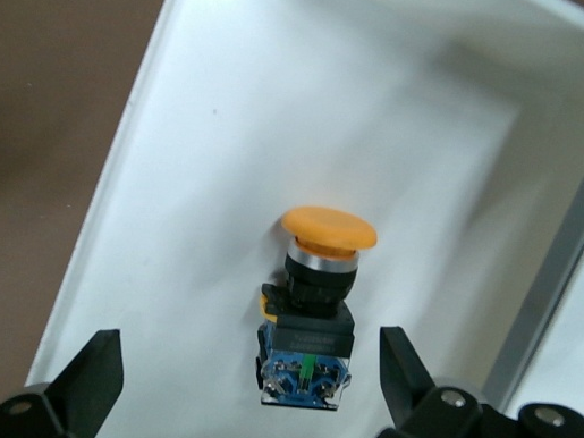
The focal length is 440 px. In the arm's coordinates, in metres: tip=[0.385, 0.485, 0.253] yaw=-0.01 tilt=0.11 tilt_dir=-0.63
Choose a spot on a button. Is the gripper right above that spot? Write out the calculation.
Button: at (313, 311)
Going straight down, the gripper lands at: (247, 289)
Offset right in the picture: about 0.026 m
Offset up in the picture: about 0.000 m
Picture right, in the arm's axes = (cos(yaw), sin(yaw)) = (cos(-0.01), sin(-0.01)) = (1.000, -0.010)
Picture up, in the arm's axes = (-sin(yaw), cos(yaw)) = (0.010, 1.000)
Move = offset right * picture right + offset up * picture up = 0.026 * (1.000, -0.010) + 0.000 * (0.010, 1.000) = (0.026, 0.000) m
Target = tip + move = (0.385, 0.485) + (0.026, 0.000) = (0.411, 0.485) m
Distance to move = sqrt(0.026^2 + 0.000^2) = 0.026 m
Lined up (within 0.02 m)? 0.026 >= 0.02, so no
